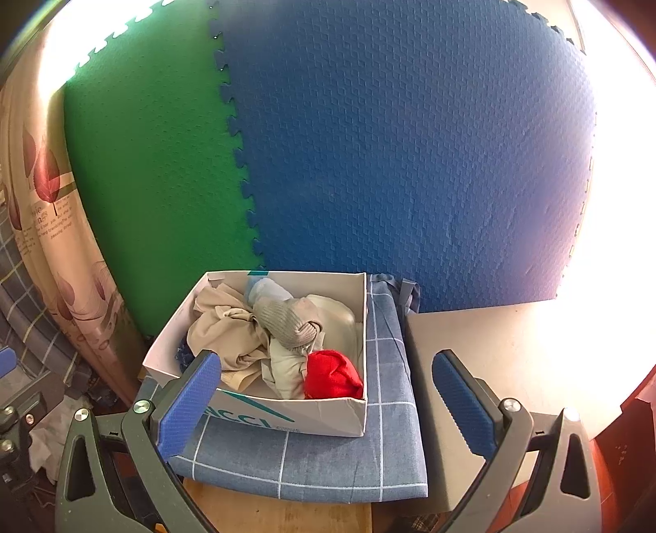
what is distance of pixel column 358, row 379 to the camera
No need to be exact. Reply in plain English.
From the lens, pixel column 358, row 379 is about 243 millimetres away.

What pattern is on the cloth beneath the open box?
White grid lines

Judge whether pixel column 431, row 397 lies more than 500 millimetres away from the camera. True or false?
False

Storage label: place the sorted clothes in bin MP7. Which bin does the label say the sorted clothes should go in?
The sorted clothes should go in bin MP7.

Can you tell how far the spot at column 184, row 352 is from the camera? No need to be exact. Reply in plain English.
The z-distance from the camera to the spot at column 184, row 352 is 326 millimetres.

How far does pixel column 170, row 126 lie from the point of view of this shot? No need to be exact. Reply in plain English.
From the look of it, pixel column 170, row 126 is 395 millimetres from the camera.

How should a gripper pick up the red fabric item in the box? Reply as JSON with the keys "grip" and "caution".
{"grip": "pinch a fold of the fabric from above", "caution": "avoid snagging the neighbouring cloths or the box edge"}

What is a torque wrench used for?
It is used to tighten a bolt or nut to a specific torque.

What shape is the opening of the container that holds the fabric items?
Roughly rectangular

